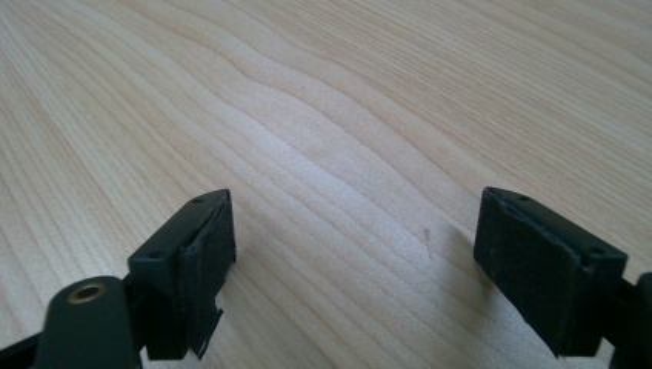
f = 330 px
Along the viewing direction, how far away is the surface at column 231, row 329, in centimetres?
9.4 centimetres

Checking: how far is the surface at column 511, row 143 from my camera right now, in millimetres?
126 millimetres

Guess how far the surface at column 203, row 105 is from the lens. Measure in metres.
0.134 metres

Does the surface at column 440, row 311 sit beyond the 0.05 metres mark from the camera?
Yep

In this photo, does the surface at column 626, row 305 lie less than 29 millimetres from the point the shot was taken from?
Nope

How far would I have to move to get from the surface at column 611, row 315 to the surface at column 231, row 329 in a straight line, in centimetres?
8.7 centimetres

